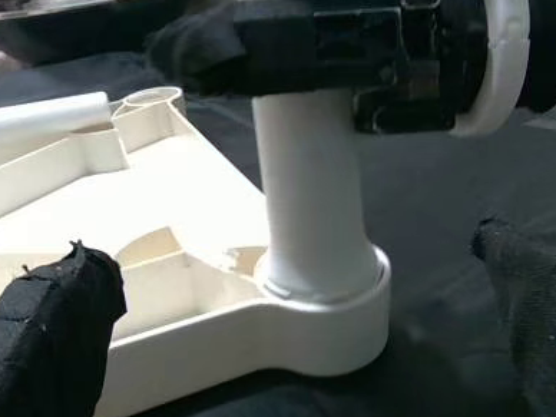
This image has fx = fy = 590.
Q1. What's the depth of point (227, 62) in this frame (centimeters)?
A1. 15.9 centimeters

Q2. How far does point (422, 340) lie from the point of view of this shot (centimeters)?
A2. 24.9 centimeters

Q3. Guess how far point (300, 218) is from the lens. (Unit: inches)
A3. 8.2 inches

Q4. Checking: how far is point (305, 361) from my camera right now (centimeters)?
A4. 22.8 centimeters

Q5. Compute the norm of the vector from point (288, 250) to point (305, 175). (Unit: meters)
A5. 0.032 meters

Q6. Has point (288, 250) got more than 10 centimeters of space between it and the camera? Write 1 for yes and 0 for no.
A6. 1

